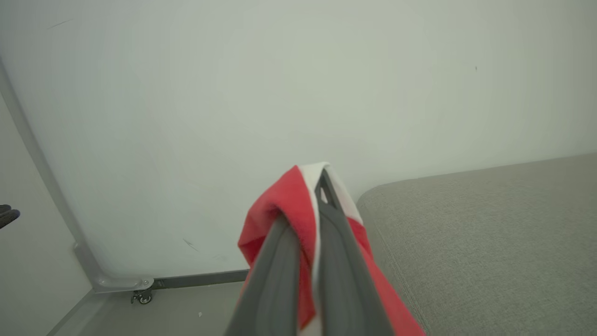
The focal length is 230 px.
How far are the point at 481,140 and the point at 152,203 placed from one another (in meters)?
0.916

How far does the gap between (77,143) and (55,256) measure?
0.330 metres

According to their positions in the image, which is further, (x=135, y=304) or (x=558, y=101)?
(x=135, y=304)

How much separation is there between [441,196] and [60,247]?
1002 millimetres

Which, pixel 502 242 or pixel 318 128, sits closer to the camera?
pixel 502 242

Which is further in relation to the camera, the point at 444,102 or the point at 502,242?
the point at 444,102

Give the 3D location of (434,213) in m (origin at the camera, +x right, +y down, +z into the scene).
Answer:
(0.237, 0.082, 0.401)

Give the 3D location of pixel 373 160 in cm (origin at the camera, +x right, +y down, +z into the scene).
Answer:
(19.8, -1.5, 61.0)

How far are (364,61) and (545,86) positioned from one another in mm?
437

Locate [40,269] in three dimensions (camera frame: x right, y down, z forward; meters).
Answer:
(-0.691, 0.277, 0.585)

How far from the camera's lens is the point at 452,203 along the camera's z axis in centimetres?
41.1

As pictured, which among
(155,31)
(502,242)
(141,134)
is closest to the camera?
(502,242)

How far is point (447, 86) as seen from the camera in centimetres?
53.6

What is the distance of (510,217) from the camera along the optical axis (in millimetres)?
347

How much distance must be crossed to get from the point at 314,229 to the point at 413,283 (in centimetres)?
31.0

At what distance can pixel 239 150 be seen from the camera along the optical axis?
2.023 feet

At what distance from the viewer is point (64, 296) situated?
62.9 centimetres

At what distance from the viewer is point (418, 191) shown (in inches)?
18.90

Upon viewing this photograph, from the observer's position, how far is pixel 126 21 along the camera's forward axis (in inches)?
20.18

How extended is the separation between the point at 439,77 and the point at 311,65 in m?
0.296

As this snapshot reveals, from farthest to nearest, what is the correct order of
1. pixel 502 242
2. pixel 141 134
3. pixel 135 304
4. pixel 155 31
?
pixel 135 304, pixel 141 134, pixel 155 31, pixel 502 242

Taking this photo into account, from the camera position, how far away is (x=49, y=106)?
585mm

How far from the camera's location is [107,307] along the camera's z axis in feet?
2.433
